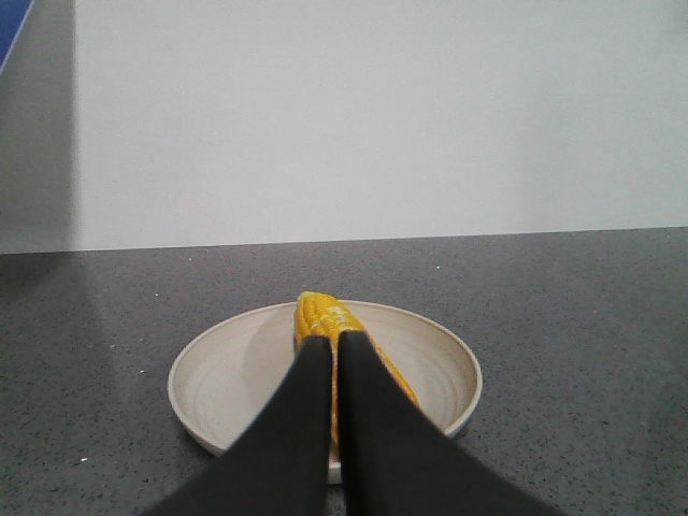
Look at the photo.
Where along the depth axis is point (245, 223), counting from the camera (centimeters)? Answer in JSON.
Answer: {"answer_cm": 68.7}
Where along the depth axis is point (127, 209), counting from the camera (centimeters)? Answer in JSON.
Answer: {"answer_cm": 66.6}
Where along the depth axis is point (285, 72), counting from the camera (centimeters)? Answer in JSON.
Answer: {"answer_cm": 63.8}
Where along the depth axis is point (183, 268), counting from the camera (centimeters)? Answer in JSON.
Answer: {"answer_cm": 59.8}
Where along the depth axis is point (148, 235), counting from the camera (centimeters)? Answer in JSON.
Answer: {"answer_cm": 67.8}
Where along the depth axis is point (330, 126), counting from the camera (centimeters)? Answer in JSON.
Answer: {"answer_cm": 66.2}
